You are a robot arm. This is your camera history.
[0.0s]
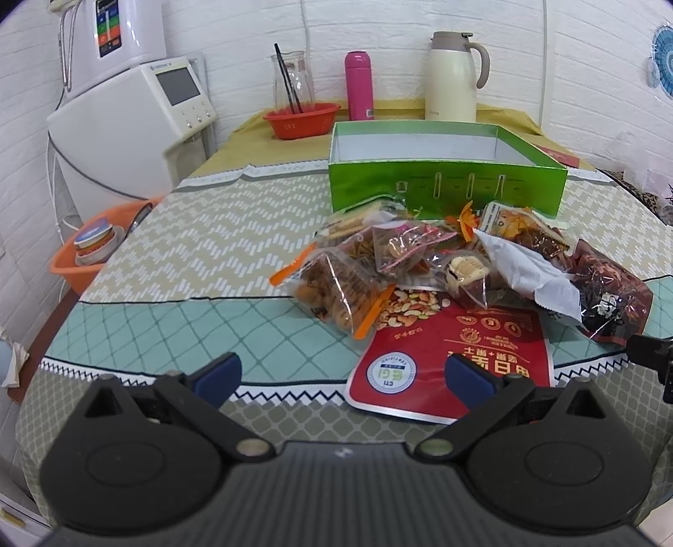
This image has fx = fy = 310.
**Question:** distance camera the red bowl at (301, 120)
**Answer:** about 62.0 cm

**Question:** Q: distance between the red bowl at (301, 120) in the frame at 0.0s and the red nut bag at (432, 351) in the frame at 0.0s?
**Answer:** about 60.4 cm

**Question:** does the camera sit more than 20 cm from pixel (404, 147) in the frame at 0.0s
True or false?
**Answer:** true

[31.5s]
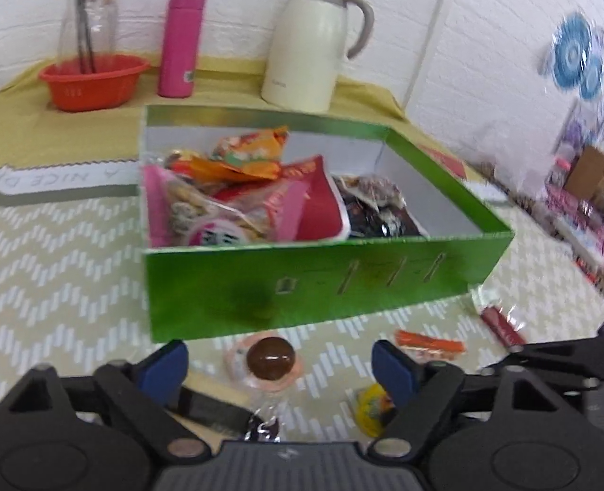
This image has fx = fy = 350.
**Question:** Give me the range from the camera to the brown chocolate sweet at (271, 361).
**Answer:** about 17.7 cm

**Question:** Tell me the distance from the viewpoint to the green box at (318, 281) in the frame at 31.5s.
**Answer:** about 19.7 cm

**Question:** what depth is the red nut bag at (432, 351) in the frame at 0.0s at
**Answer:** about 18.9 cm

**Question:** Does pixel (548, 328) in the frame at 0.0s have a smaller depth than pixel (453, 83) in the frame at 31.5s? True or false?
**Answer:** true

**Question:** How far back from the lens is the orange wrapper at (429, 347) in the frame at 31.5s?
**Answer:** about 23.1 cm

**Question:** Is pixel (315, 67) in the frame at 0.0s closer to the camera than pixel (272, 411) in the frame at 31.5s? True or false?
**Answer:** false

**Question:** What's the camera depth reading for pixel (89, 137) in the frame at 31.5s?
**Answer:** about 36.0 cm

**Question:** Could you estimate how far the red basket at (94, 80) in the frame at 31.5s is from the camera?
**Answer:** about 38.7 cm

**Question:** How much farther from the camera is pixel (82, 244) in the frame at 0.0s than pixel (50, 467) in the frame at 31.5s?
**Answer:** 48.4 cm

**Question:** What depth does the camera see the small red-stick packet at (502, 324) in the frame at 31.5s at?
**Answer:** about 26.4 cm

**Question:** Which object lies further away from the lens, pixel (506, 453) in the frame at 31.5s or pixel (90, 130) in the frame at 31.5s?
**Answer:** pixel (90, 130) in the frame at 31.5s

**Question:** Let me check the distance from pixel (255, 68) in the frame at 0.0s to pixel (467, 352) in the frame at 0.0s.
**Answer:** about 85.5 cm

